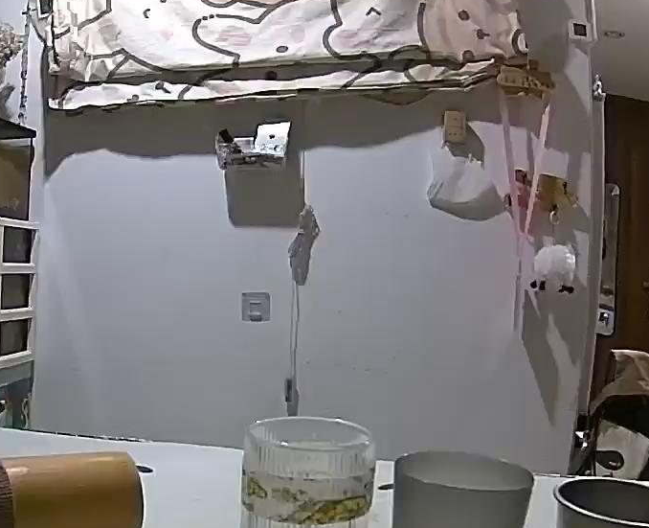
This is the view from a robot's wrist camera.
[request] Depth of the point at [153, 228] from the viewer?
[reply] It's about 139.6 cm away.
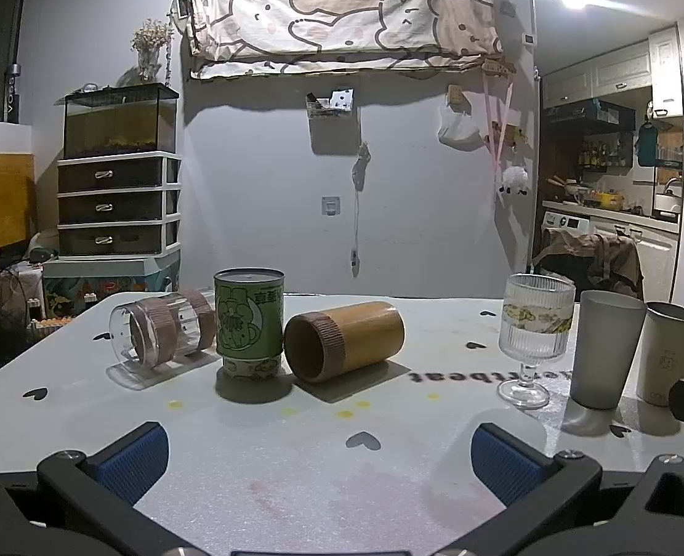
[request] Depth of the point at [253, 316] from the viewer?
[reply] It's about 44.4 cm away.
